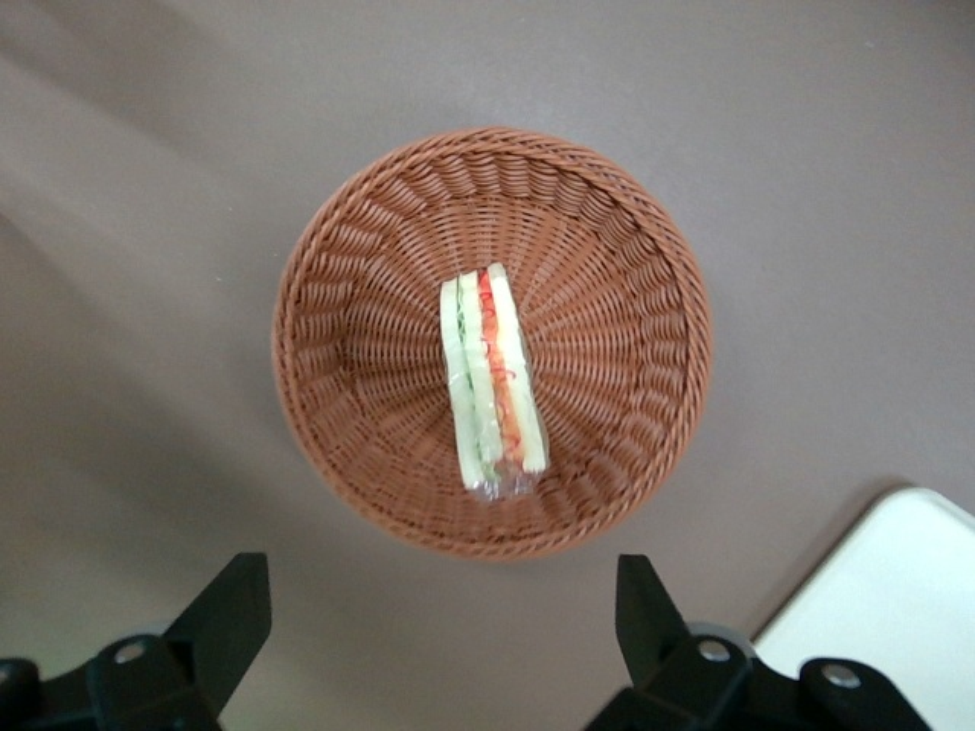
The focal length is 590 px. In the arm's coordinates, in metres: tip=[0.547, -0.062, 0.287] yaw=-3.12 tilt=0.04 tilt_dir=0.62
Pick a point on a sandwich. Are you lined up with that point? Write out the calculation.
Sandwich: pixel (491, 389)
Going straight down, the gripper lands at: (480, 401)
Error right in the image ~ 0.006 m
Error up in the image ~ 0.006 m
Image right, in the arm's axes = (cos(yaw), sin(yaw)) = (cos(-3.12), sin(-3.12)) = (-1.000, -0.022)
Image up, in the arm's axes = (-sin(yaw), cos(yaw)) = (0.022, -1.000)
Move = error right * image right + error up * image up = 0.006 * (-1.000, -0.022) + 0.006 * (0.022, -1.000) = (-0.006, -0.006) m
New position = tip + move = (0.547, -0.062) + (-0.006, -0.006) = (0.541, -0.068) m
Length of the move = sqrt((-0.006)**2 + (-0.006)**2) = 0.008 m
Lined up (within 0.02 m)? 0.008 < 0.02, so yes
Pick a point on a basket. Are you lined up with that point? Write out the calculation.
Basket: pixel (366, 274)
Going straight down, the gripper lands at: (480, 401)
Error right in the image ~ -0.086 m
Error up in the image ~ 0.072 m
Image right, in the arm's axes = (cos(yaw), sin(yaw)) = (cos(-3.12), sin(-3.12)) = (-1.000, -0.022)
Image up, in the arm's axes = (-sin(yaw), cos(yaw)) = (0.022, -1.000)
Move = error right * image right + error up * image up = -0.086 * (-1.000, -0.022) + 0.072 * (0.022, -1.000) = (0.088, -0.070) m
New position = tip + move = (0.547, -0.062) + (0.088, -0.070) = (0.635, -0.132) m
Length of the move = sqrt(0.088**2 + (-0.070)**2) = 0.112 m
Lined up (within 0.02 m)? 0.112 >= 0.02, so no
